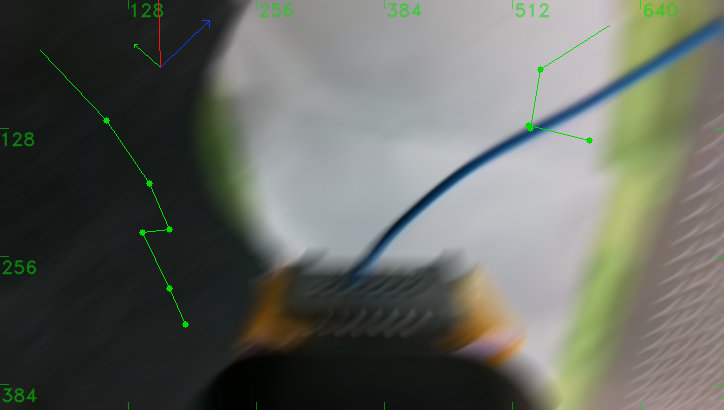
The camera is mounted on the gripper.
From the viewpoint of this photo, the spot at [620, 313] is 471 millimetres away.
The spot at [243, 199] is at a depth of 619 millimetres.
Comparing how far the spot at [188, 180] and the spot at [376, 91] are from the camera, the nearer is the spot at [376, 91].
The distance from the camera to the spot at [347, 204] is 559 millimetres.
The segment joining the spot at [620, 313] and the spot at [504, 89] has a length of 232 millimetres.
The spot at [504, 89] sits 414 millimetres from the camera.
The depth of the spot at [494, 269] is 516 millimetres.
